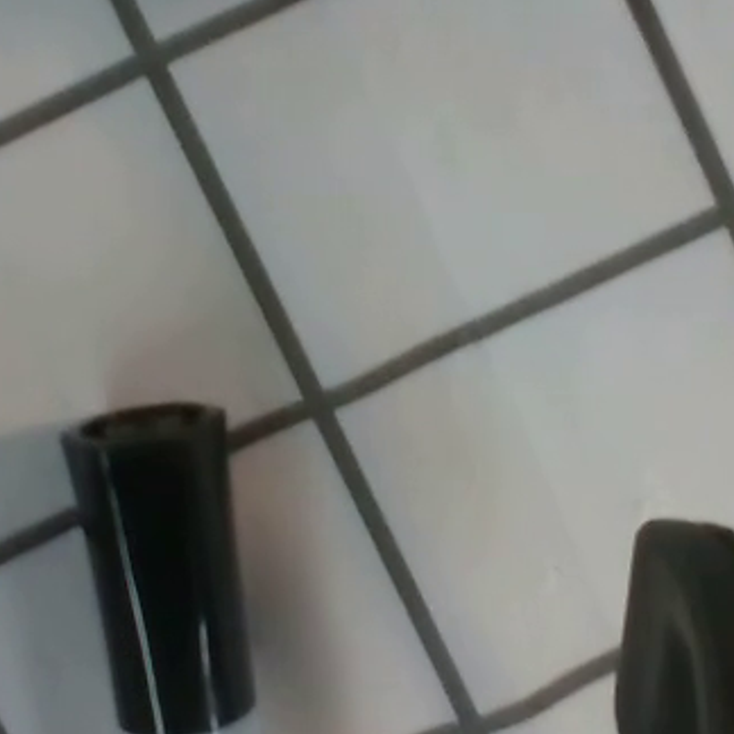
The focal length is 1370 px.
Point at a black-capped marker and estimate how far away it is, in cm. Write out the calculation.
Location: (148, 467)
Edges: (106, 648), (246, 631)
Size in pixels = √((246 − 106)² + (648 − 631)²) = 141 px
True size ≈ 1.4 cm
Depth = focal length × true size / size in pixels = 1370 × 1.4 / 141 = 13.6 cm
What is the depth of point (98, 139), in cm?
14.1
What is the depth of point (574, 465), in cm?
14.6
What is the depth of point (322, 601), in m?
0.147
